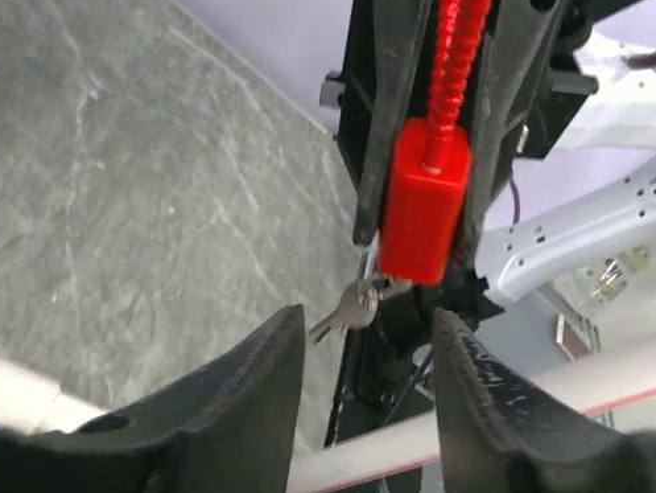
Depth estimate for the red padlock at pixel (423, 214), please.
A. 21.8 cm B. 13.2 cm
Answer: B
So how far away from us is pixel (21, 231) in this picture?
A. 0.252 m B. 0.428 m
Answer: B
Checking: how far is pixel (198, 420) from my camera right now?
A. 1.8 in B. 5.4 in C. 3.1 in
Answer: C
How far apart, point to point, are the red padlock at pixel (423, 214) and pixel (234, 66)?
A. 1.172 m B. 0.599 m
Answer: B
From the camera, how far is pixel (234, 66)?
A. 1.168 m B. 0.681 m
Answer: B
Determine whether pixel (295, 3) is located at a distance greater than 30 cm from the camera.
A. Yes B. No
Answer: A
